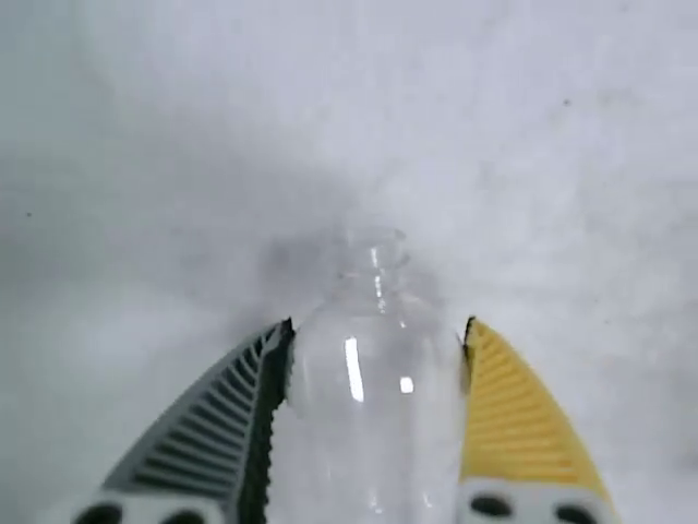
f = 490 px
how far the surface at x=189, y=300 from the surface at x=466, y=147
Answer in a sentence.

The 3D distance between the surface at x=189, y=300 and the surface at x=466, y=147 comes to 82 mm.

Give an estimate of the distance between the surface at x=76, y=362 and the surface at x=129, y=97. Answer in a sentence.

The actual distance between the surface at x=76, y=362 and the surface at x=129, y=97 is close to 73 mm.

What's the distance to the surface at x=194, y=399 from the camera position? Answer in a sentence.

From the viewpoint of this photo, the surface at x=194, y=399 is 100 mm away.

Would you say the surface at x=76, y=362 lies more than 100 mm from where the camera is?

yep

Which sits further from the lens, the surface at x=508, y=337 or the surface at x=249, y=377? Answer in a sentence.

Of the pair the surface at x=249, y=377 and the surface at x=508, y=337, the one farther out is the surface at x=508, y=337.

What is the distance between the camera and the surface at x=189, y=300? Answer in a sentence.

From the viewpoint of this photo, the surface at x=189, y=300 is 132 mm away.

